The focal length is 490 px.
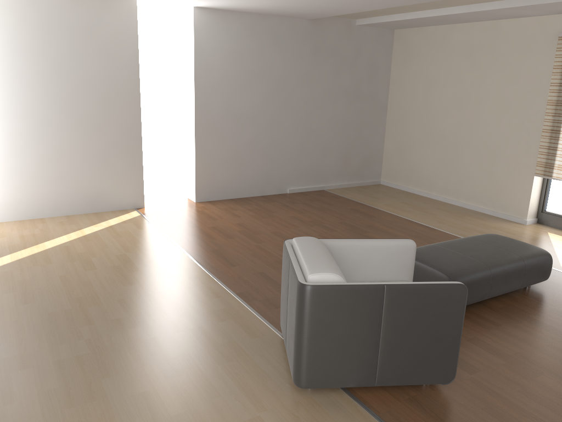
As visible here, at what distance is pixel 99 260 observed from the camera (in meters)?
4.49

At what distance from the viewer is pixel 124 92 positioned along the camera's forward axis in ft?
19.2

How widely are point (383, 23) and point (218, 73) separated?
2549 millimetres

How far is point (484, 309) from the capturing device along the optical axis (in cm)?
379

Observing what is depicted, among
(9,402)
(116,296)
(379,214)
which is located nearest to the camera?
(9,402)

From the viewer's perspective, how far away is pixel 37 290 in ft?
12.6

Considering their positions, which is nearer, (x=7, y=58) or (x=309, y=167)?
(x=7, y=58)

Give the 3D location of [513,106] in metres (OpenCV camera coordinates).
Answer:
(2.96, -1.33, 6.19)

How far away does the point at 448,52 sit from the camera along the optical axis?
6.95 metres

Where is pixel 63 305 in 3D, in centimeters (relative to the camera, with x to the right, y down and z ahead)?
(-161, 70, 360)

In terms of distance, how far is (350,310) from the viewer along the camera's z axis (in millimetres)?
2537

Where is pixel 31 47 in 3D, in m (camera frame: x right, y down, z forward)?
(-2.69, -1.76, 5.26)

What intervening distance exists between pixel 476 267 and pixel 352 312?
1.64 m

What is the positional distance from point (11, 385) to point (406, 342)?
85.3 inches

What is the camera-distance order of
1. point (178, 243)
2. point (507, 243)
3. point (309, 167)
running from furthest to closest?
point (309, 167) > point (178, 243) > point (507, 243)

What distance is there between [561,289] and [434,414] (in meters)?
2.35

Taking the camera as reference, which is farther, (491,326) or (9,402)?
(491,326)

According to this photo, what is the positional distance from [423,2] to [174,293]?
3918 millimetres

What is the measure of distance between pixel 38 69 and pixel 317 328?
4.54 m

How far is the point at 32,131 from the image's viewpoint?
17.9ft

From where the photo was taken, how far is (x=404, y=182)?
796cm

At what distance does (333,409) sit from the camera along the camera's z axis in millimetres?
2562
